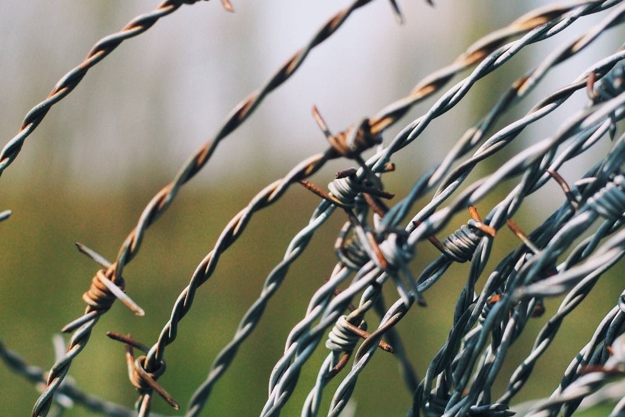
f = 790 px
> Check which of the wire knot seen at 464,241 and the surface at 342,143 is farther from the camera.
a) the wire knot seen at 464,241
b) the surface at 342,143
a
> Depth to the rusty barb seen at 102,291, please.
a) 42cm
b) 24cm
b
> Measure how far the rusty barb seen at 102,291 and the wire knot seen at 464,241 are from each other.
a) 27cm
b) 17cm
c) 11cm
c
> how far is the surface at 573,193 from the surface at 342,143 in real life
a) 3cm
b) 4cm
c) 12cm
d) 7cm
d
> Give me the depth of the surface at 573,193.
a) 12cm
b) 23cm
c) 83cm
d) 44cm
b
